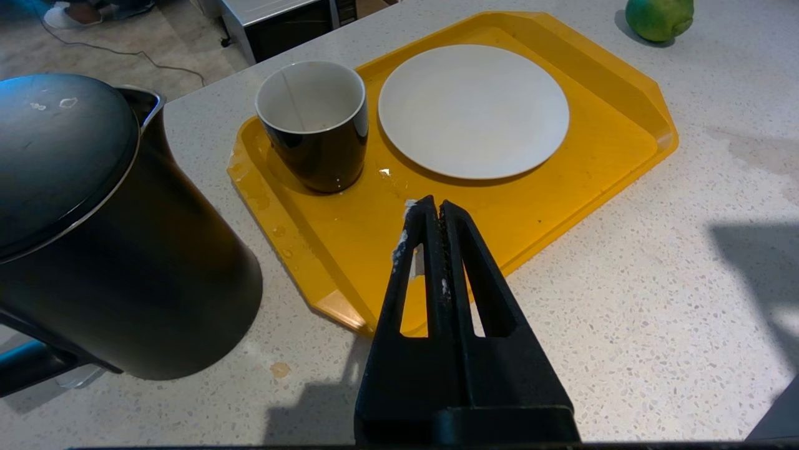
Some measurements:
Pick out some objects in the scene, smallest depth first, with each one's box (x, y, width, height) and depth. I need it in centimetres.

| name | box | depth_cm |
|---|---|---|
| black electric kettle | [0, 74, 262, 322] | 20.2 |
| yellow tray | [228, 12, 450, 321] | 36.9 |
| black cup | [255, 61, 113, 131] | 38.9 |
| white plate | [378, 45, 191, 134] | 45.0 |

